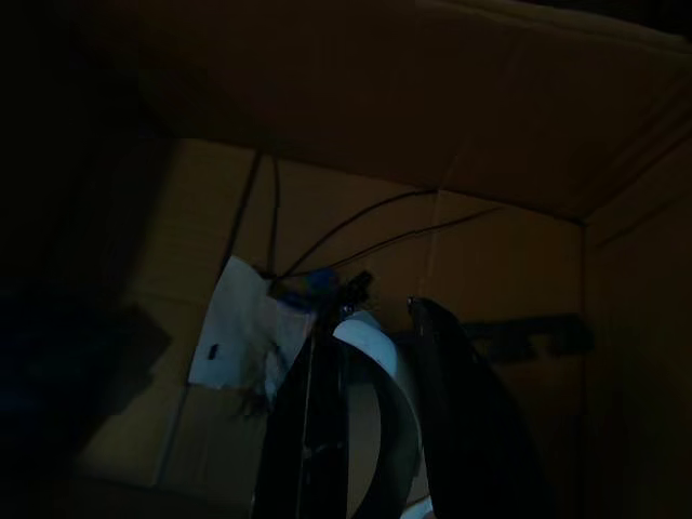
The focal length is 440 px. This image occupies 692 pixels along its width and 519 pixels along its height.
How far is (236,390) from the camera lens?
0.915 ft

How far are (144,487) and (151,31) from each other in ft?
0.871

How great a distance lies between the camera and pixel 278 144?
1.062 ft

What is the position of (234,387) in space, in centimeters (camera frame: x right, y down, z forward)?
(-7.1, 8.5, 27.9)

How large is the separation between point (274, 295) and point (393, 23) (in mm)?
176

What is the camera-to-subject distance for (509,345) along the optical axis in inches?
11.62

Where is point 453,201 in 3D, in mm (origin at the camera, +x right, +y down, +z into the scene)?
(82, -40, 336)

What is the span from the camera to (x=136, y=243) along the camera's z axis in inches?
12.34

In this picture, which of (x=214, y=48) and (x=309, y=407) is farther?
(x=214, y=48)

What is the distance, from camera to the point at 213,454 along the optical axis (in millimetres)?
269

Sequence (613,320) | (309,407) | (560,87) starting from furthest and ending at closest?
(613,320), (560,87), (309,407)

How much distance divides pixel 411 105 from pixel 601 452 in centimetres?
24.6

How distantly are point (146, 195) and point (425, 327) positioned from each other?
29.4 cm

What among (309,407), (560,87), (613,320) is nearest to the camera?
(309,407)

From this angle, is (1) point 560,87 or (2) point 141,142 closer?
(1) point 560,87

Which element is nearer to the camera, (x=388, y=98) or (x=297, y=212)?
(x=388, y=98)

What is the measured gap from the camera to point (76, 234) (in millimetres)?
313

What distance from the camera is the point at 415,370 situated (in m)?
0.085

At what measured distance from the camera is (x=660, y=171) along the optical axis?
263 millimetres

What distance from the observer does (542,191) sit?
0.311 meters

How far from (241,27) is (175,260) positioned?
6.31 inches

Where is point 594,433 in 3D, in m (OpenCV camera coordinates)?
(0.159, 0.115, 0.281)

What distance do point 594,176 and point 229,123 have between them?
249 mm
